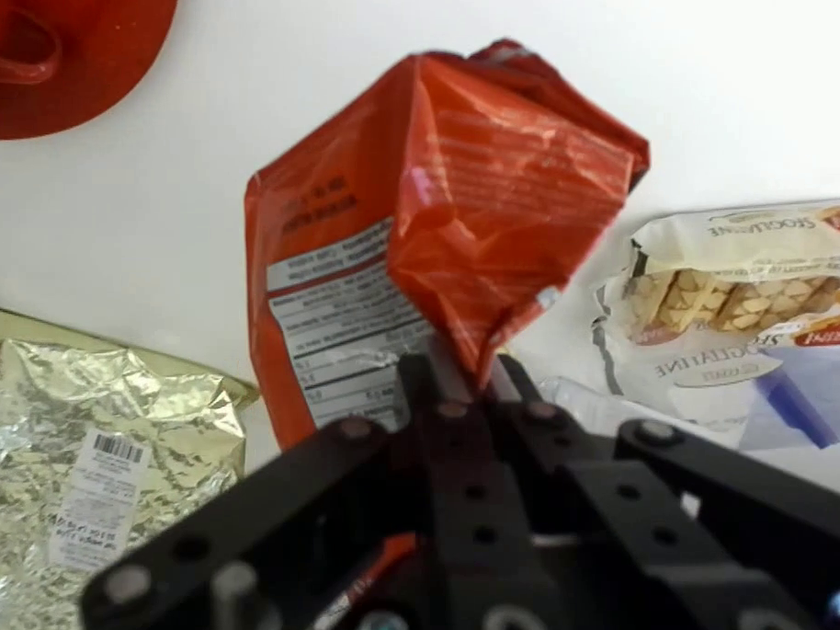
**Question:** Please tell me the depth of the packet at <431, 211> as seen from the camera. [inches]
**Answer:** about 5.3 in

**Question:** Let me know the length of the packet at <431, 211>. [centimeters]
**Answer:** about 10.0 cm

